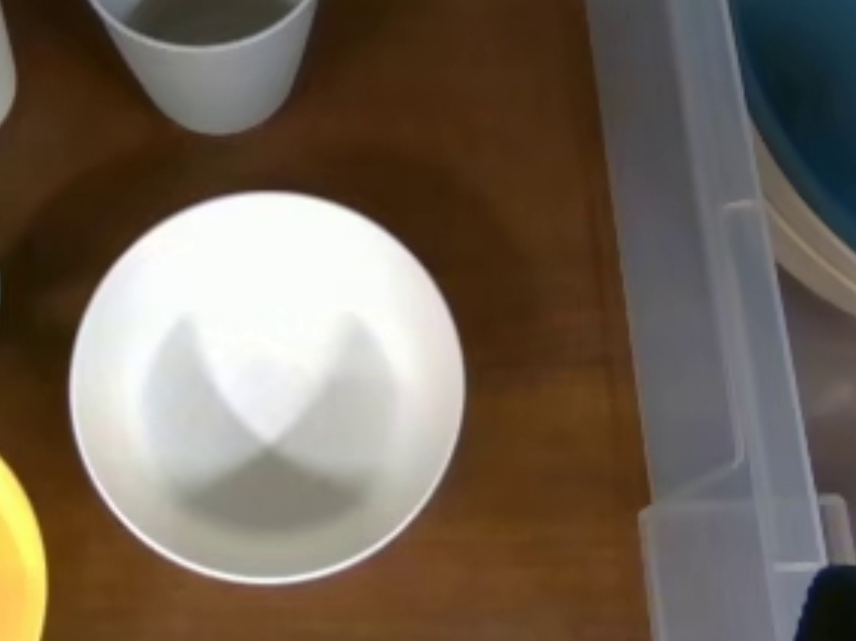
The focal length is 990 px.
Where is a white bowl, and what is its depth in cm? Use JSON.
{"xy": [264, 382], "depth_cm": 34.4}
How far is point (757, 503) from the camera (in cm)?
21.5
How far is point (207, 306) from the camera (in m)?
0.345
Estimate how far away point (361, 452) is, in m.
0.338
